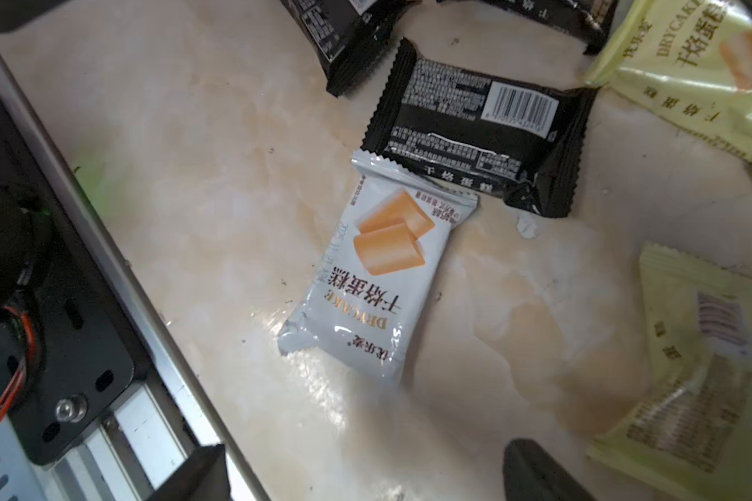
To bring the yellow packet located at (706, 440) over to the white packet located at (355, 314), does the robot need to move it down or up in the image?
up
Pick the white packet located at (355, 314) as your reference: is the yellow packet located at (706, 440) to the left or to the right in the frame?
right
